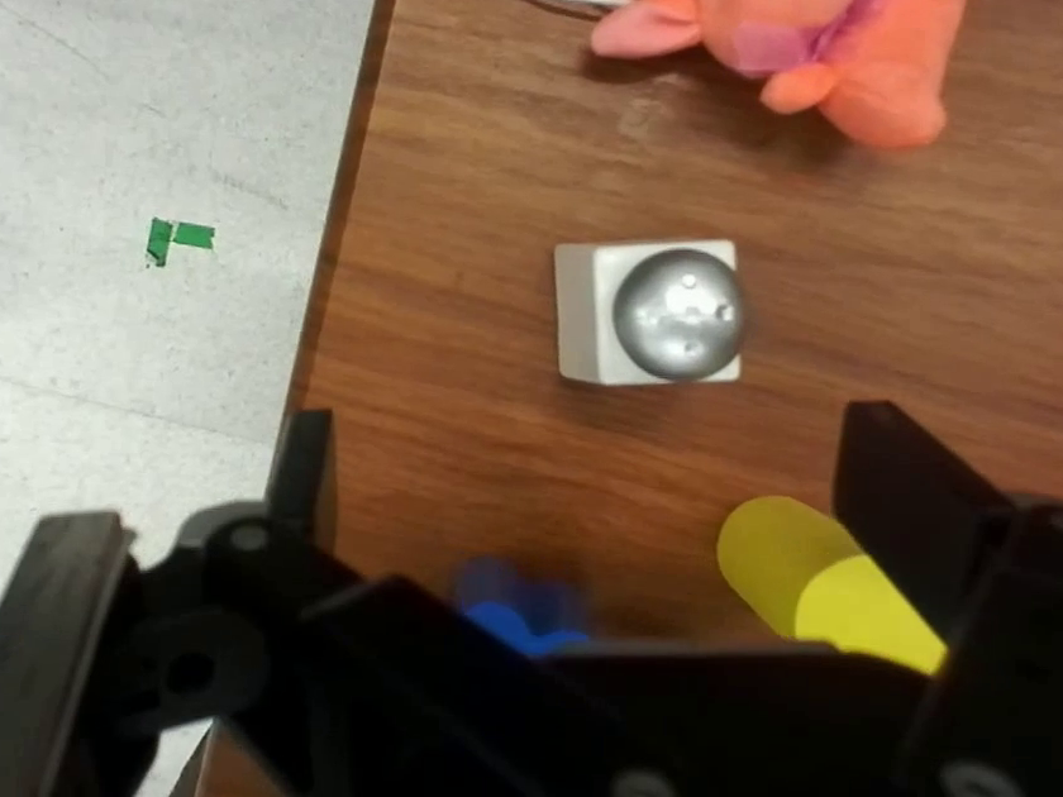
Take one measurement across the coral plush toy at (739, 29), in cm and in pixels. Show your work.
Real size ~ 8.4 cm
Opposite edges: (595, 29), (959, 29)
Size in pixels = 959 - 595 = 364 px
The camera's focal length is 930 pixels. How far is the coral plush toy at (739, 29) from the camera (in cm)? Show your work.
Depth = focal length * real size / size in pixels = 930 * 8.4 / 364 = 21.5 cm
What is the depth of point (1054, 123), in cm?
24.3
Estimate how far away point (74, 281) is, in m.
1.048
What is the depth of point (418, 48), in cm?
25.4
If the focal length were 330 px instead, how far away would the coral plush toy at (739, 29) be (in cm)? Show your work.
Depth = focal length * real size / size in pixels = 330 * 8.4 / 364 = 7.6 cm
